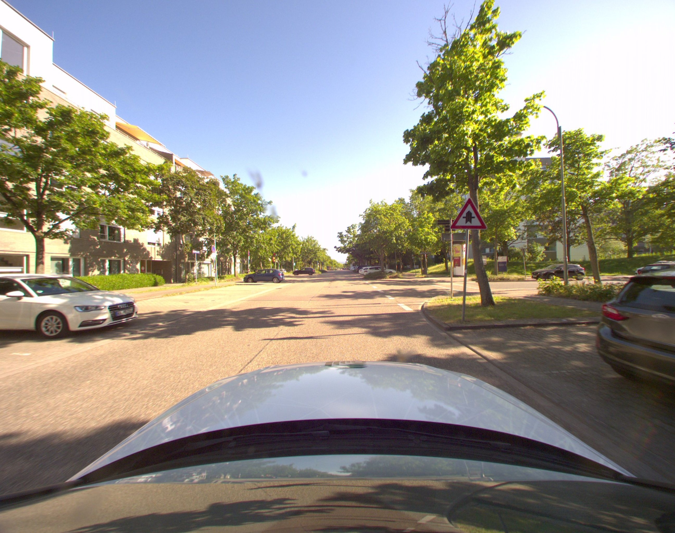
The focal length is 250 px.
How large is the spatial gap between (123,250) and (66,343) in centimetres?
1899

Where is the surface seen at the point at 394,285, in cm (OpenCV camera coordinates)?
(393, 156, 1917)

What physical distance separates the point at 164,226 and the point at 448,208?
3043cm

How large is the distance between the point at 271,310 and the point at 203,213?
13088 millimetres

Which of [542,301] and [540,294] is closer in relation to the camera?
[542,301]

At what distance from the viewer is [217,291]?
17.1 meters

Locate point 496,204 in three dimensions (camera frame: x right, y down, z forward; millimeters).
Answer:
(15714, -6024, 25667)

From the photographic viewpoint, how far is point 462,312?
697cm

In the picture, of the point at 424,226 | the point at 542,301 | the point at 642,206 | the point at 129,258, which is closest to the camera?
the point at 542,301

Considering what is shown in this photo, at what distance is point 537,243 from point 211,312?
217ft

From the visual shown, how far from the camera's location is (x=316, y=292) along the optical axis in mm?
14554

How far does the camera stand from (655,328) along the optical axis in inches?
101

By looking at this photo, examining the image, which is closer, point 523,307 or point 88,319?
point 88,319

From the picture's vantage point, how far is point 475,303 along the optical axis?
8.56 meters

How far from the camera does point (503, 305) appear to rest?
798cm

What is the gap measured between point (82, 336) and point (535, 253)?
65075 millimetres

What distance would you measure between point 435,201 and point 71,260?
22602 mm

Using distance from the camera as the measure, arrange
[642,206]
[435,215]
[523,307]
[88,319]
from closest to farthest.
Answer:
[88,319]
[523,307]
[642,206]
[435,215]

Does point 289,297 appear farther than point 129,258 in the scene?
No

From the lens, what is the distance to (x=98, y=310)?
603 centimetres

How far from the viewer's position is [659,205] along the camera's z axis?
10017mm

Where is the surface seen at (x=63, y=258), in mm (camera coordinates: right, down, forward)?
(-17784, -413, 16096)

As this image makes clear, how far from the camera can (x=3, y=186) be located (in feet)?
29.7
